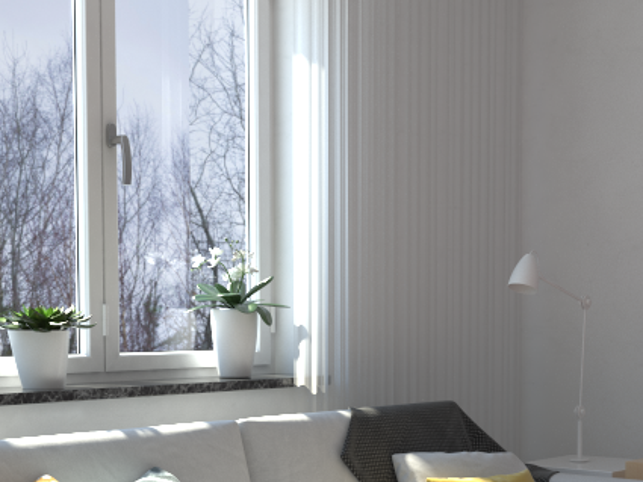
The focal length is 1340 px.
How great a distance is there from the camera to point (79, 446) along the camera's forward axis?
3.32 meters

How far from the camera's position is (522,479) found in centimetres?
399

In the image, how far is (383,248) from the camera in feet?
15.2

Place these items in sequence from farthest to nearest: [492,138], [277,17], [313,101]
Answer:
[492,138], [277,17], [313,101]

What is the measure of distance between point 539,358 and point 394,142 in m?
1.21

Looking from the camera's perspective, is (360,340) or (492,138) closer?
(360,340)

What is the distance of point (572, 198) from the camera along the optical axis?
5.28 meters

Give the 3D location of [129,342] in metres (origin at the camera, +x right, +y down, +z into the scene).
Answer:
(-0.60, 0.32, 4.22)

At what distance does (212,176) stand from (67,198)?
600 mm

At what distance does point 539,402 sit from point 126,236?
196 centimetres

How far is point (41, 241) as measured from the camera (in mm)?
3997

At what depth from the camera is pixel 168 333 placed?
14.2ft

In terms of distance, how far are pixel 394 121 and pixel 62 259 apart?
4.24 feet

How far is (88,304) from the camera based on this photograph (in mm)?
4066

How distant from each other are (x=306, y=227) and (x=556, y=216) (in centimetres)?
137

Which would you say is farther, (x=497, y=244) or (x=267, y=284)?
(x=497, y=244)

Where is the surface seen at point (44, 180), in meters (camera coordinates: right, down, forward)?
(-0.80, -0.17, 4.02)

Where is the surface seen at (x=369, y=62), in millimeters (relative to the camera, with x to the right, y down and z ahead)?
(167, -599, 4634)

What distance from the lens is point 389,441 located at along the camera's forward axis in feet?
13.6

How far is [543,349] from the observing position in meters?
5.34

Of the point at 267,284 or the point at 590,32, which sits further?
the point at 590,32

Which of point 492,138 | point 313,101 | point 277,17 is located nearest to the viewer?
point 313,101

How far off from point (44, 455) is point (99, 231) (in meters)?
1.02
